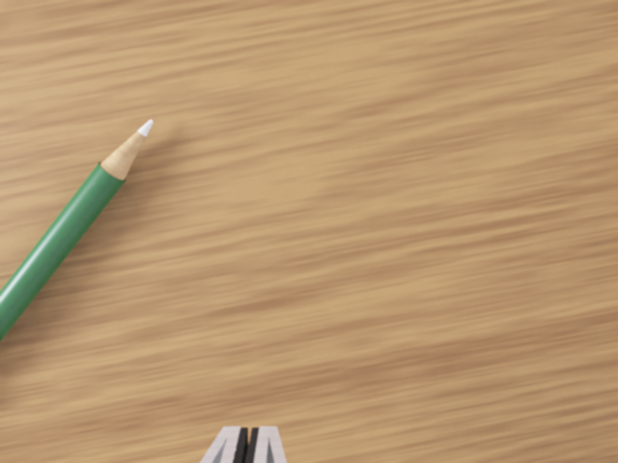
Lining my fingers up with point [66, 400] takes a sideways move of 51 mm to the left.
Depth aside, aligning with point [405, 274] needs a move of 38 mm to the right and 30 mm up.
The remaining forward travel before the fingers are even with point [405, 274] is 25 mm.
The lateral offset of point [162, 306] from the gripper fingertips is 25 mm to the left.
